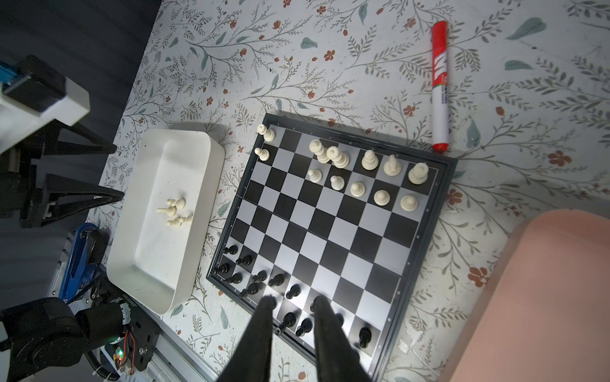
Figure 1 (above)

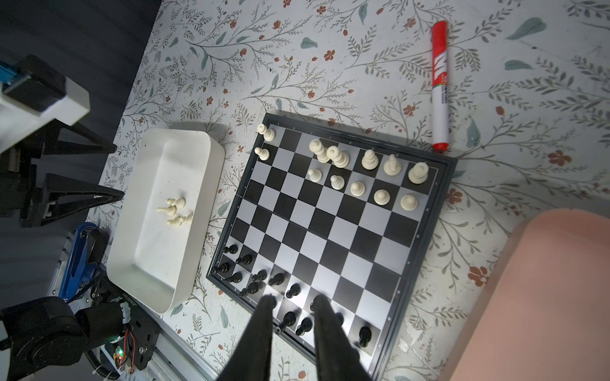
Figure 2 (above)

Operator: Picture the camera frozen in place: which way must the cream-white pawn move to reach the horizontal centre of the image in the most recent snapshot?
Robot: left
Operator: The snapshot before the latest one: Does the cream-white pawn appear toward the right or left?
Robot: right
